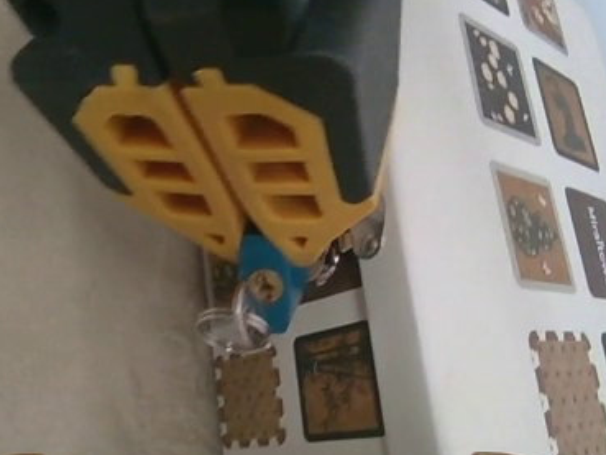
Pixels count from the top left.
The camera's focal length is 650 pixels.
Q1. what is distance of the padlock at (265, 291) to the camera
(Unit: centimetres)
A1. 13.9 cm

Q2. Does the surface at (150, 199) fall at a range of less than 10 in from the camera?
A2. Yes

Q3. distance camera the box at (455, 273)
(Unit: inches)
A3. 6.8 in

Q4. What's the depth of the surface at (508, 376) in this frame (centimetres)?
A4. 17.6 cm

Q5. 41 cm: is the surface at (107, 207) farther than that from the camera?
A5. No

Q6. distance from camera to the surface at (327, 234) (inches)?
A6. 4.9 in

